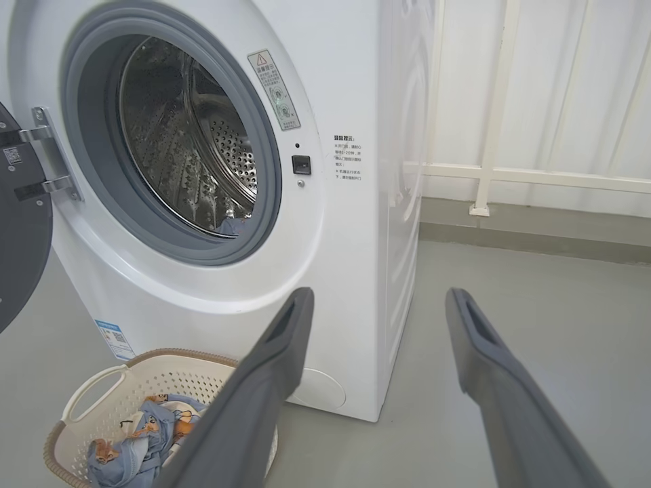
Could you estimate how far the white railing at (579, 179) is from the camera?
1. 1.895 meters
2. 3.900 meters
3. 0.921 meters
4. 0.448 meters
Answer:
3
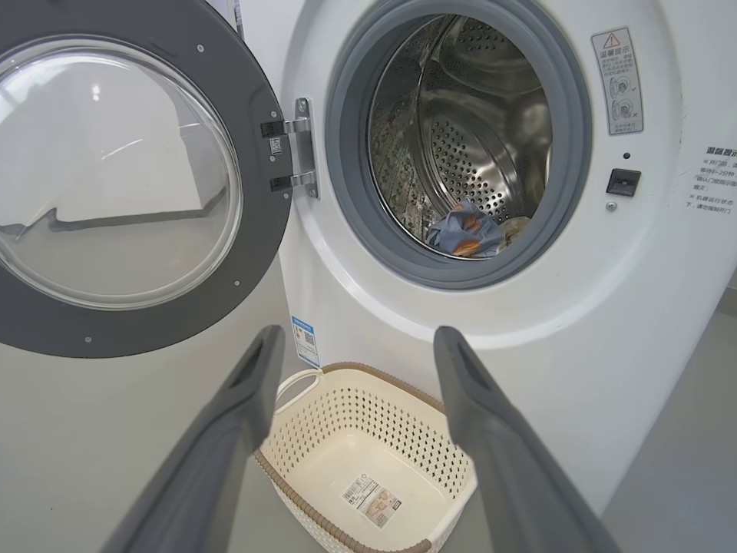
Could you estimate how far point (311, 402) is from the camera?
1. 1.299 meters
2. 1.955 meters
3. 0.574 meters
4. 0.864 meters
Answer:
3
